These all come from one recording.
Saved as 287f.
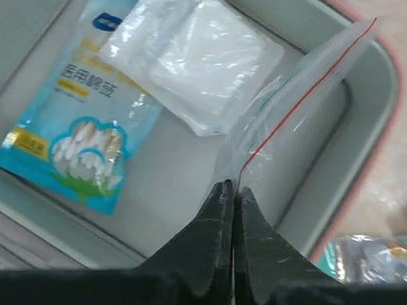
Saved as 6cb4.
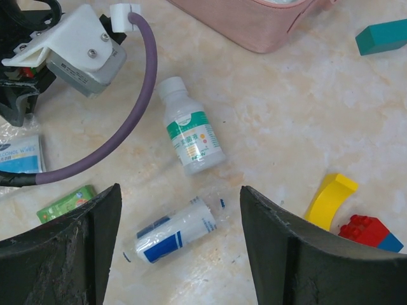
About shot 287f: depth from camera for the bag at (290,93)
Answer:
0.148 metres
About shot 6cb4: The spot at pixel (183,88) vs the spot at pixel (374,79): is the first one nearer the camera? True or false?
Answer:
true
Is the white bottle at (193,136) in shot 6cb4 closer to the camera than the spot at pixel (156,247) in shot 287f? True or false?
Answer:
true
